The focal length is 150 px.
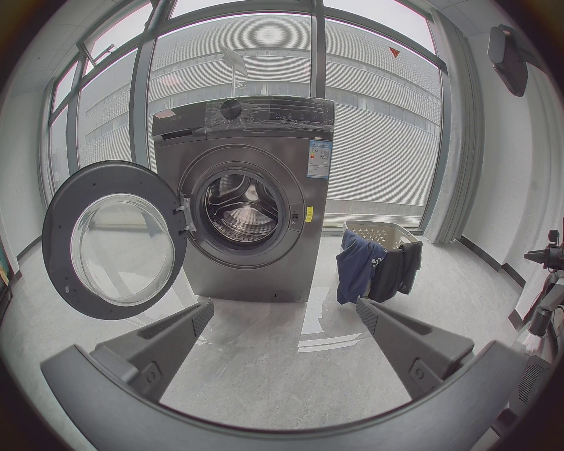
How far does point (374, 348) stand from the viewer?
46.8cm

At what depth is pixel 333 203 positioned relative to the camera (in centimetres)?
132.0

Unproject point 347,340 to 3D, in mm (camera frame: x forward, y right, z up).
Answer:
(524, 280, -495)

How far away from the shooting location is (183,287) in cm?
74.5

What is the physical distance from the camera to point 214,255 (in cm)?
58.4

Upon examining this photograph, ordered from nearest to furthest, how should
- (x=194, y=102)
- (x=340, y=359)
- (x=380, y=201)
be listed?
(x=194, y=102), (x=340, y=359), (x=380, y=201)

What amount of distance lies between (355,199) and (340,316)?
1.031 metres

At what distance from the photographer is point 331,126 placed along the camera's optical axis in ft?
1.223

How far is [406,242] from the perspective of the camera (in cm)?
69.2

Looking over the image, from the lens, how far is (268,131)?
0.388 metres

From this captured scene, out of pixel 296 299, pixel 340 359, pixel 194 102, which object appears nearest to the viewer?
pixel 194 102

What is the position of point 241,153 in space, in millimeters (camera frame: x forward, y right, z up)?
(421, -118, 213)

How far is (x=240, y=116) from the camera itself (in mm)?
363

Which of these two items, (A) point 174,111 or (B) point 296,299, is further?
(B) point 296,299

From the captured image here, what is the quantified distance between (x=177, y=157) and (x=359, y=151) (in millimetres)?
1284

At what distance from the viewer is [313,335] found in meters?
0.560

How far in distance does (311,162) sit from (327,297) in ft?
2.210

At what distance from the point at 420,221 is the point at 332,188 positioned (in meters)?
1.293

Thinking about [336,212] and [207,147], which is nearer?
[207,147]

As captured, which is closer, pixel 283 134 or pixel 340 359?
pixel 283 134

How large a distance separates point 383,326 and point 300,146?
44.5 centimetres

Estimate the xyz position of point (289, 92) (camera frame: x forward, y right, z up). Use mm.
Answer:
(909, 59, 990)

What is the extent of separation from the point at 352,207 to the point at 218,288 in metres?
1.271
